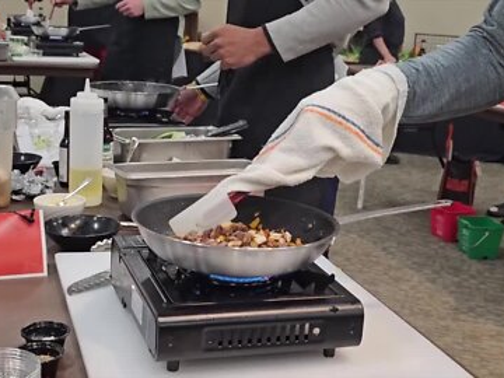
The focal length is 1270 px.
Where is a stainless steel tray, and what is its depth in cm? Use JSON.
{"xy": [170, 179], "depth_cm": 236.0}
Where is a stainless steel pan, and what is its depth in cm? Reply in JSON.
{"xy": [249, 256], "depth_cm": 179.6}
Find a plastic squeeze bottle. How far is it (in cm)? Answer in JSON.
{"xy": [86, 144], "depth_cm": 245.1}
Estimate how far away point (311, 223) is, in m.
2.000
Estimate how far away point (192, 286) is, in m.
1.837
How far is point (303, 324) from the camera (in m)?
1.791
